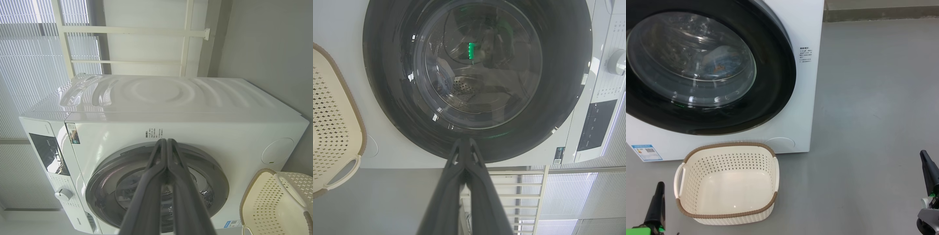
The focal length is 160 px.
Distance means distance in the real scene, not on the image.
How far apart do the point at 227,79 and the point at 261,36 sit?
23.4 centimetres

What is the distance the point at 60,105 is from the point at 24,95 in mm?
1319

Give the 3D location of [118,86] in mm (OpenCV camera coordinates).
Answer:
(-154, -120, 653)

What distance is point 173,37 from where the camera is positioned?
4.020 feet

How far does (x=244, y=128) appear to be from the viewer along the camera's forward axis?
0.437 meters

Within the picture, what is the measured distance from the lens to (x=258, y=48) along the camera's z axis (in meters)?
0.733

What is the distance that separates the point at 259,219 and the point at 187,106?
516 millimetres

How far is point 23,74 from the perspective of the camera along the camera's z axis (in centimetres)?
136.4

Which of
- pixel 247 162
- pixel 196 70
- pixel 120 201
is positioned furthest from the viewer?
pixel 196 70

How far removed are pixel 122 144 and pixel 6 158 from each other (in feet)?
6.311

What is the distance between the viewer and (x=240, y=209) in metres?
0.578

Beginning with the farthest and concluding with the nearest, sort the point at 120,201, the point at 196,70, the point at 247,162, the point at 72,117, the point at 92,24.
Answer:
the point at 196,70, the point at 92,24, the point at 120,201, the point at 247,162, the point at 72,117

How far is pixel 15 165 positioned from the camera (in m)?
1.680

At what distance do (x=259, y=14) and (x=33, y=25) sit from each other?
58.65 inches

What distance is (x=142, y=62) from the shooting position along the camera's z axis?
130.1 centimetres

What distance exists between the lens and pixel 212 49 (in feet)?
3.564

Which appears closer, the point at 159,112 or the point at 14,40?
the point at 159,112

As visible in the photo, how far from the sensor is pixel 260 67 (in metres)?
0.711

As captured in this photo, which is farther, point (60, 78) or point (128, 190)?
point (60, 78)

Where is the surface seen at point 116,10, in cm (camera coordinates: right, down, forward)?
(-27.9, -74.0, 116.1)

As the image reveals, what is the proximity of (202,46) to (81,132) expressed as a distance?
3.783ft

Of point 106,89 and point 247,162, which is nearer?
point 247,162

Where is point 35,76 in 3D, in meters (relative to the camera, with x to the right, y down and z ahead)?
(-1.018, -0.344, 1.373)
